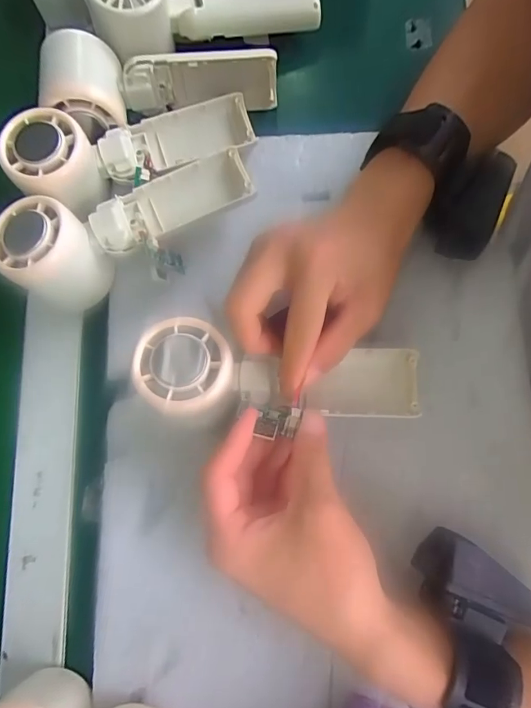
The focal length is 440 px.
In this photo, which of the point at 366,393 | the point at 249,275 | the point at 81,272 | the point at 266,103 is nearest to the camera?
the point at 249,275

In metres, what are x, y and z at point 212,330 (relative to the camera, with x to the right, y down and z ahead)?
(-0.029, -0.012, 0.254)

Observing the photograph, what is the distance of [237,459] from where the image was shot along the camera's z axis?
221mm

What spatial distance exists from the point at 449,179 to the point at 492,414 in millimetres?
149

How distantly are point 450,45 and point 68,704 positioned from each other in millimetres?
466

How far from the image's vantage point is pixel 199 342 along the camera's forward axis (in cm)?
25.1

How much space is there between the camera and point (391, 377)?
0.265 metres

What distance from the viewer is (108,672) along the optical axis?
0.247 metres

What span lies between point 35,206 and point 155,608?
0.256m

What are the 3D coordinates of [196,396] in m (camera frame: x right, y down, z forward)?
(-0.037, 0.024, 0.240)

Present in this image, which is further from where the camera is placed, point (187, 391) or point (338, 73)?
point (338, 73)

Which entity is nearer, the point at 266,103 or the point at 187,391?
the point at 187,391

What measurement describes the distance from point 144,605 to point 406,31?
0.460 m

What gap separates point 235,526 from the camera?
0.204 m

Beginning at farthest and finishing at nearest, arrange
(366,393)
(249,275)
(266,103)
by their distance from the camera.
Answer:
(266,103) → (366,393) → (249,275)

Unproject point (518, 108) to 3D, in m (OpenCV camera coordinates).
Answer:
(0.166, -0.158, 0.302)

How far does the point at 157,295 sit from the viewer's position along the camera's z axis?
318mm

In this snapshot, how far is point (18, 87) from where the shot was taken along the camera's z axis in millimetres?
535

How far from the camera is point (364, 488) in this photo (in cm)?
27.2

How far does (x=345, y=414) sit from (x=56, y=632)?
229 mm

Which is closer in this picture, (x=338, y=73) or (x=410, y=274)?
(x=410, y=274)

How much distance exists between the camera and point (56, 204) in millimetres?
287

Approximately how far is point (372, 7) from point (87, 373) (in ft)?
1.210
